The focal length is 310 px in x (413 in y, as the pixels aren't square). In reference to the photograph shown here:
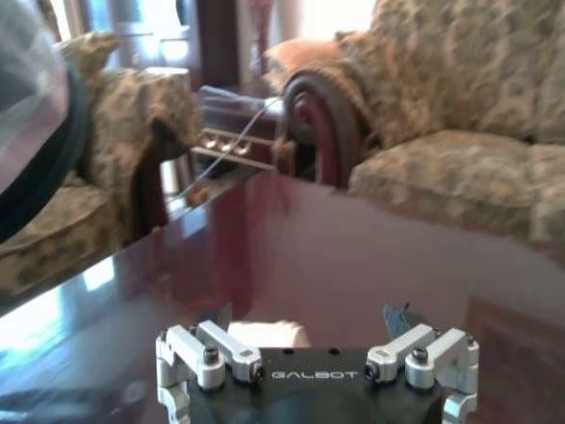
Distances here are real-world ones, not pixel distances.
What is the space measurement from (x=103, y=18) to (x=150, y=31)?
0.765m

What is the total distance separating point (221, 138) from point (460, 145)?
110.5cm

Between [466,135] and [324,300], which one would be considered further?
[466,135]

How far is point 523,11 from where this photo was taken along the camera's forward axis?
123.8cm

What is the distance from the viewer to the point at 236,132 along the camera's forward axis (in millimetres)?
1553

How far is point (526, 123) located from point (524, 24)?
0.980 feet

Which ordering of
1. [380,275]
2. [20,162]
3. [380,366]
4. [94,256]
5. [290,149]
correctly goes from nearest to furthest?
[380,366], [20,162], [380,275], [94,256], [290,149]

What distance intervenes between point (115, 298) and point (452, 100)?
146.4 centimetres

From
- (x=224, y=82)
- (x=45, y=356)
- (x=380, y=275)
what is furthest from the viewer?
(x=224, y=82)

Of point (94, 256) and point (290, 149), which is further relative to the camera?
point (290, 149)

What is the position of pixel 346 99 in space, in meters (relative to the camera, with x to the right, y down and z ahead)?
(0.235, -0.310, 1.137)

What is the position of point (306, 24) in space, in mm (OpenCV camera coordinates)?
(167, -950, 2096)

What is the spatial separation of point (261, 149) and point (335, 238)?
0.987 m

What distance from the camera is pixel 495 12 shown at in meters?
1.284

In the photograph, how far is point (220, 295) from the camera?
439 millimetres

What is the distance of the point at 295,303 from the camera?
0.425 meters

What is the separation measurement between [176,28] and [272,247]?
213.5cm

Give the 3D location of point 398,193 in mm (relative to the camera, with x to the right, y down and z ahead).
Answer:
(383, -46, 1015)

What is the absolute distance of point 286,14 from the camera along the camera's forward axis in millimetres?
2164

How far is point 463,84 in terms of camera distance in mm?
1364

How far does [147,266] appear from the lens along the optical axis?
501mm

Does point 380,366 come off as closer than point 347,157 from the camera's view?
Yes

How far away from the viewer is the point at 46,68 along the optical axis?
301 millimetres
